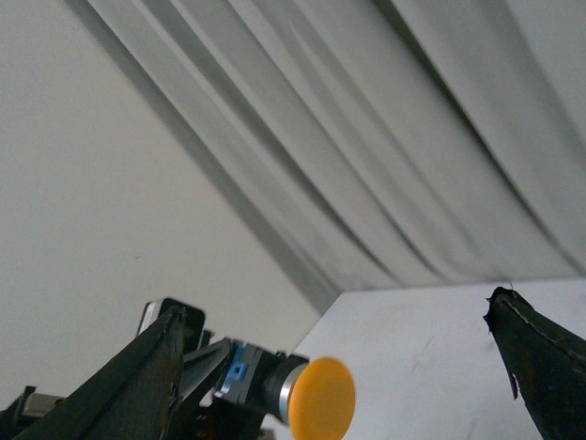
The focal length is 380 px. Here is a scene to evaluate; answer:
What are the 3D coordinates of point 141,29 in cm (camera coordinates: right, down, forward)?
(-29.1, -36.5, 71.5)

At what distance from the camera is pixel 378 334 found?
0.747 meters

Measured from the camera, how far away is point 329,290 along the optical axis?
998mm

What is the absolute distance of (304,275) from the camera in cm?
97.9

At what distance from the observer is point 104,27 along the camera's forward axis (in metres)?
0.855

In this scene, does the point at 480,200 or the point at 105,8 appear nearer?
the point at 480,200

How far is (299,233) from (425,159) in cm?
42.8

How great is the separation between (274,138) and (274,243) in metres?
0.343

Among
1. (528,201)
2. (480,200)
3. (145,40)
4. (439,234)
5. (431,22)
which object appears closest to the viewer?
(431,22)

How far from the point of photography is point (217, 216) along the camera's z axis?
91.1 cm

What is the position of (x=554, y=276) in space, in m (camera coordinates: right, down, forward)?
(0.376, 0.082, 0.533)

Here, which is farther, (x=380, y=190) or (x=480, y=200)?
(x=380, y=190)

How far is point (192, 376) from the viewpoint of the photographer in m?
0.206

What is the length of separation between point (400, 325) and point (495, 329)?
667mm

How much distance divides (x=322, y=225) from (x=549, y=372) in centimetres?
72.4

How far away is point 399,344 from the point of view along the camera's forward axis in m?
0.681

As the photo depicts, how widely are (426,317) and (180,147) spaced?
657 millimetres

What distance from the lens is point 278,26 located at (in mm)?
504

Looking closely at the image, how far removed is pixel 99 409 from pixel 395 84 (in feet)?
1.554

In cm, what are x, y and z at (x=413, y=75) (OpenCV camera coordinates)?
(14.3, -17.1, 44.3)

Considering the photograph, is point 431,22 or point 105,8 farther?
point 105,8

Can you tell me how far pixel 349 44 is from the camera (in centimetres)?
45.9

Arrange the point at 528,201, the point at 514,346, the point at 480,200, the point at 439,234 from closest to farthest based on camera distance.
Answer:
1. the point at 514,346
2. the point at 528,201
3. the point at 480,200
4. the point at 439,234
